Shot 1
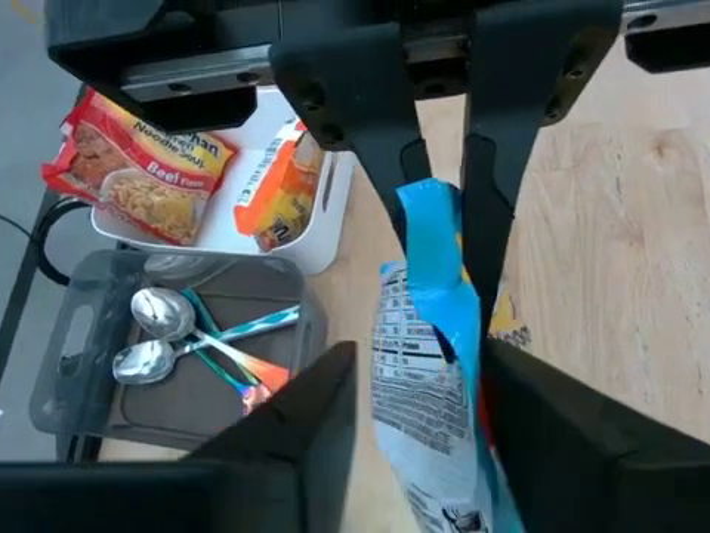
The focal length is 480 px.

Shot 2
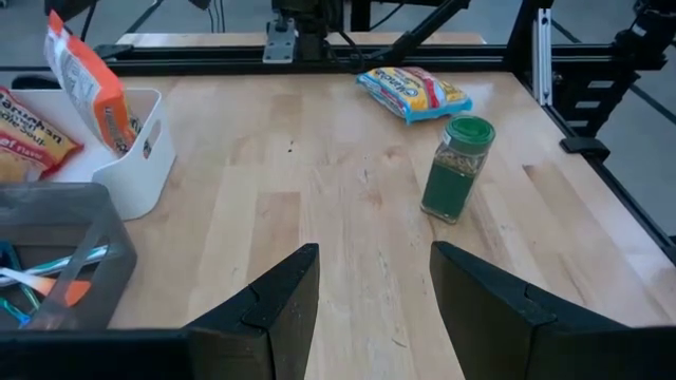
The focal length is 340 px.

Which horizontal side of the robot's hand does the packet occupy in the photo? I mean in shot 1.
left
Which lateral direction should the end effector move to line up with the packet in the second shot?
left
